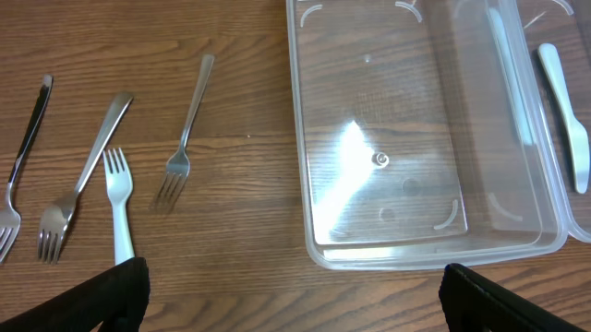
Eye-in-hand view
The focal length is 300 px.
Question: Would a small rightward step of the gripper, as seen by the wrist camera, shrink its side-to-side gap to the silver handle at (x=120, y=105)?
Answer: No.

Question: If the two vertical halves of the frame changed places, would the silver handle be found to the right of the centre line?
Answer: Yes.

